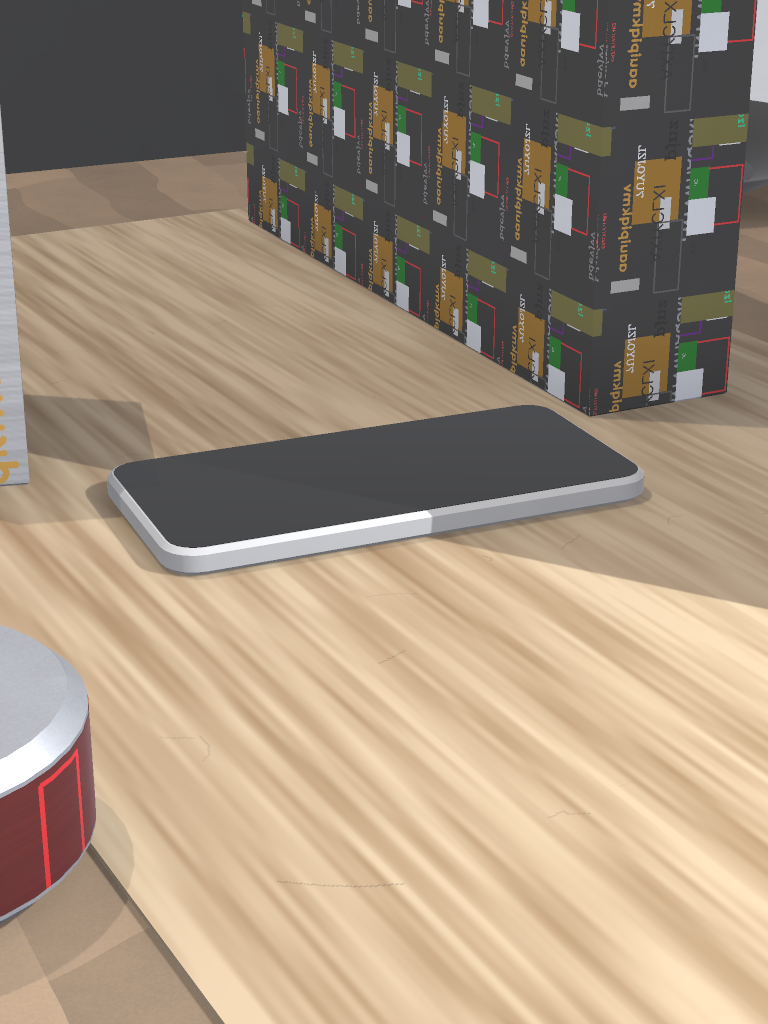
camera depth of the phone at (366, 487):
54 cm.
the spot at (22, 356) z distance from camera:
68 cm.
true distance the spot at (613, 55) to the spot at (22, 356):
25 cm.
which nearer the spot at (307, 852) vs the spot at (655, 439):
The spot at (307, 852).
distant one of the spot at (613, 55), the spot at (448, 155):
The spot at (448, 155).
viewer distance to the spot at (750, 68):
60 cm.
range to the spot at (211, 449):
59 cm.
